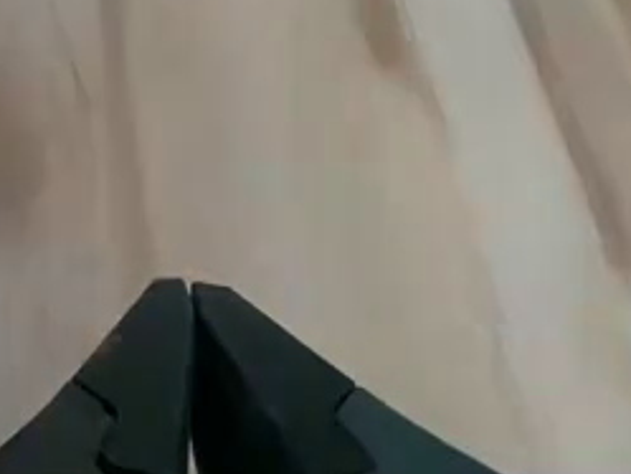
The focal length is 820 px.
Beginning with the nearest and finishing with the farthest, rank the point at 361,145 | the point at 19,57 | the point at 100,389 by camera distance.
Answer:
the point at 100,389
the point at 19,57
the point at 361,145

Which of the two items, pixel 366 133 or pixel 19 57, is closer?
pixel 19 57

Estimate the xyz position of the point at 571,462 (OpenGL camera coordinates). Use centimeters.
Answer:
(5.3, -4.8, -19.4)

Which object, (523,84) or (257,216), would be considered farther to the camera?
(523,84)

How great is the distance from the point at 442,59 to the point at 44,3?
11.1cm

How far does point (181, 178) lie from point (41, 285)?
0.041 metres

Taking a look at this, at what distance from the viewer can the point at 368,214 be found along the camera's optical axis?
0.645ft

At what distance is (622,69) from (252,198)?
0.474 feet

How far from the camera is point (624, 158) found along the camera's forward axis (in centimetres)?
25.2

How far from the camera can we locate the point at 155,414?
0.068m

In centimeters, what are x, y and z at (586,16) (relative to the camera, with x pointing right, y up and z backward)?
(8.3, 7.0, -27.7)

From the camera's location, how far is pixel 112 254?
0.523ft

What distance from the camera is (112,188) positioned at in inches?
6.52

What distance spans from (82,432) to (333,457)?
0.063ft

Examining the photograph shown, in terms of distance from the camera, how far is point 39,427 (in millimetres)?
63

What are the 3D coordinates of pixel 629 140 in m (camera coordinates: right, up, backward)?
(0.087, 0.028, -0.257)

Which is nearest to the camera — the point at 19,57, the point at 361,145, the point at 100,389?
the point at 100,389

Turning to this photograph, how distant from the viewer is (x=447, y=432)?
0.181 m

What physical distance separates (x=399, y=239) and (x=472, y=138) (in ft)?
0.144

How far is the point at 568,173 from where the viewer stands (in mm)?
238

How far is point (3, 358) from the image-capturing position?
0.458ft

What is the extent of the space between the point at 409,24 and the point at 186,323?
6.50 inches

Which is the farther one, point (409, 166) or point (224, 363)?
point (409, 166)
